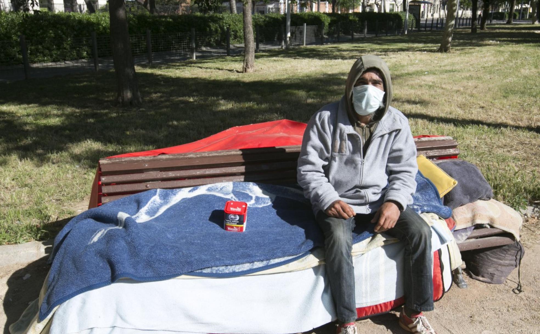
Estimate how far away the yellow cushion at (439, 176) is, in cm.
349.6
